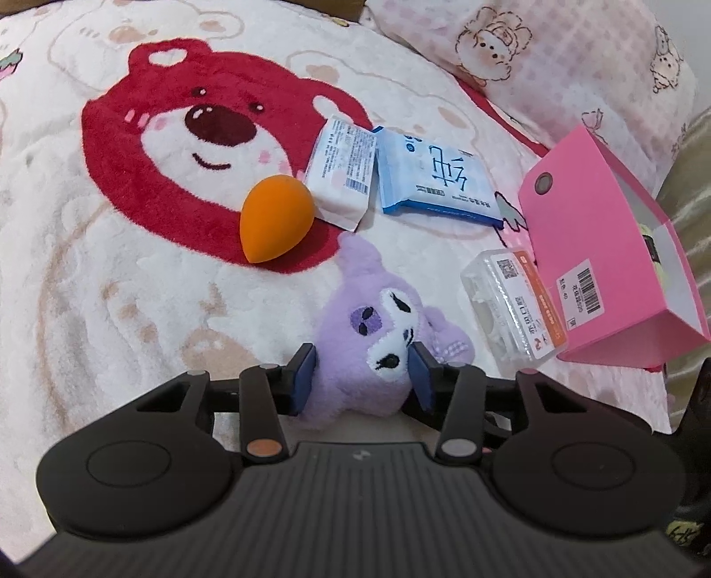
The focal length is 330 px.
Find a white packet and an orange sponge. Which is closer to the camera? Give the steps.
White packet: pixel (339, 173), depth ≈ 20.7 cm
Orange sponge: pixel (277, 209), depth ≈ 16.4 cm
Depths: 16.4 < 20.7
Closer: orange sponge
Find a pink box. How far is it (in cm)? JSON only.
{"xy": [628, 314], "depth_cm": 18.0}
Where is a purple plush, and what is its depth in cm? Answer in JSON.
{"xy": [373, 315], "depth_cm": 14.1}
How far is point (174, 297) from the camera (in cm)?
14.2
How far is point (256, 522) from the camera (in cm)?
4.1
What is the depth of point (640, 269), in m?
0.176
